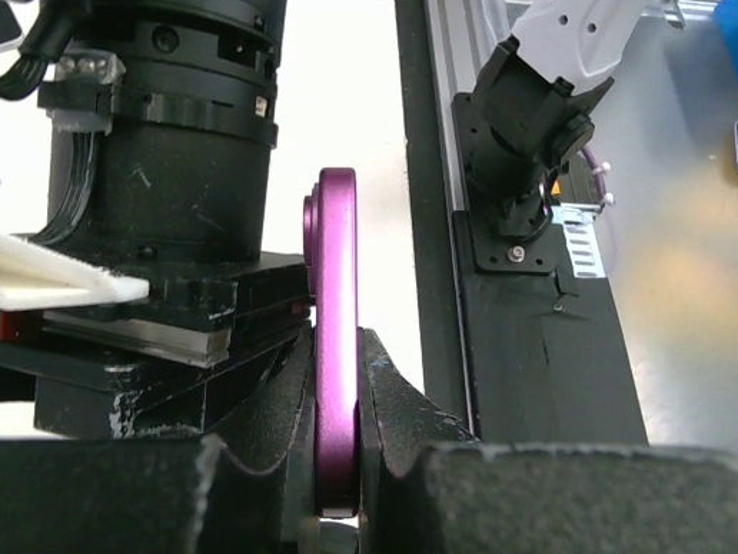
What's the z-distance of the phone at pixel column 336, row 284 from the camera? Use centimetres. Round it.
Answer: Close to 11 centimetres.
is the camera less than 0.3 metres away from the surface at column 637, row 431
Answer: no
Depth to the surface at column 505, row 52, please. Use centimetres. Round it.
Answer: About 39 centimetres from the camera.
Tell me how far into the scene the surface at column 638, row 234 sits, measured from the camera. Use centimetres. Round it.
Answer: Somewhere near 52 centimetres.
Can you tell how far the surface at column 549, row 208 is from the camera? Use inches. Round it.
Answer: 20 inches, roughly.
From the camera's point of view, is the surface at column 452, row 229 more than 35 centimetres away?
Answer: yes
